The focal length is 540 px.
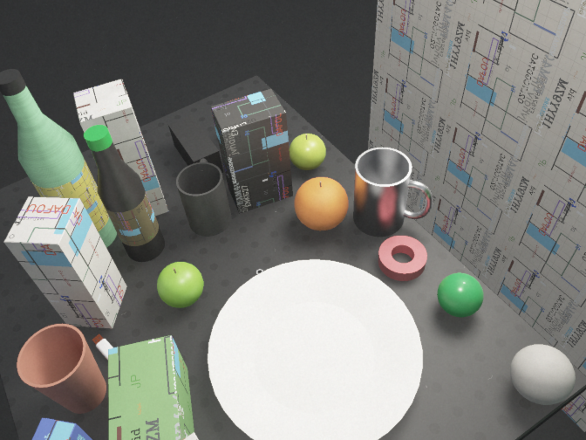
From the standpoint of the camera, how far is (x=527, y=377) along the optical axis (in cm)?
61.2

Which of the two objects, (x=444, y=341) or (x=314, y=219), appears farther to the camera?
(x=314, y=219)

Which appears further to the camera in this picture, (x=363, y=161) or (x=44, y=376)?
(x=363, y=161)

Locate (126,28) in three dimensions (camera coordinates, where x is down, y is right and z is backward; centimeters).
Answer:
(-91.4, -79.3, -254.3)

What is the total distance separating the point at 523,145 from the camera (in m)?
1.013

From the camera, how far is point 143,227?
758 mm

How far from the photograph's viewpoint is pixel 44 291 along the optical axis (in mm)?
676

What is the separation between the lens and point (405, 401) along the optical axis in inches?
24.87

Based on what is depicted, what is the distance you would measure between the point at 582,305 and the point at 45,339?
0.966m

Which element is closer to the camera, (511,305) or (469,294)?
(469,294)

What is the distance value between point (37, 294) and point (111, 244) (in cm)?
12.9

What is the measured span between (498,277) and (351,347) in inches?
27.34

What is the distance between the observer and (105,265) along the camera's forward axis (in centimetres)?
70.8

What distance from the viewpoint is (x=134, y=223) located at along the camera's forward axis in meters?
0.743

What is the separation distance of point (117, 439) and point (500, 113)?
85.3 cm

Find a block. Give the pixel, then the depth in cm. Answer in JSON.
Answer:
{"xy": [194, 142], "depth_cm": 90.2}

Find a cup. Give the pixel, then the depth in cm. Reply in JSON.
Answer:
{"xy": [57, 362], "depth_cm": 65.6}

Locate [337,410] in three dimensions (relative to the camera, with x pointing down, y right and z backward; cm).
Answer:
(22.7, 5.2, -64.7)

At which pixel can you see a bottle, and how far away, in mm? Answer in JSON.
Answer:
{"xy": [125, 198], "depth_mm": 706}

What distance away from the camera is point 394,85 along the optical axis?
1.264 m
